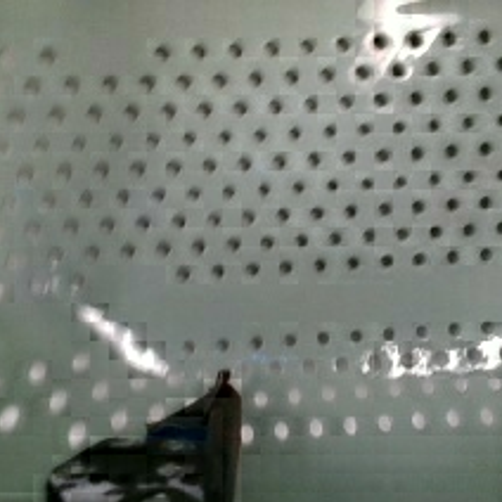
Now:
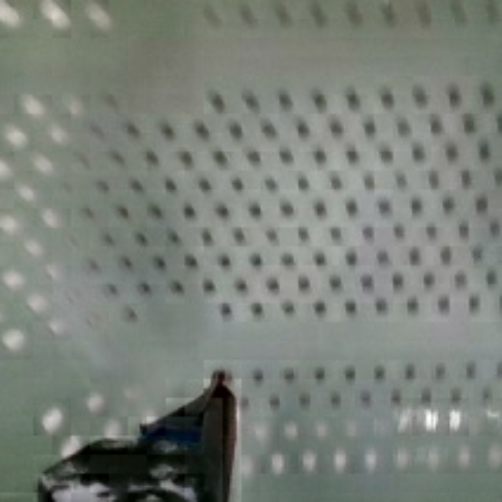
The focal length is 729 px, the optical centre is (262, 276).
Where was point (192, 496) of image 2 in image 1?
on the gripper
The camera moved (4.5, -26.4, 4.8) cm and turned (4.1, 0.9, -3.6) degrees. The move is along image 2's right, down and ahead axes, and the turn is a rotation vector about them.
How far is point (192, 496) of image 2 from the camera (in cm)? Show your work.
Match in image 1: it moves with the camera, so can't triangulate
Depth by eye ≈ 10.9 cm
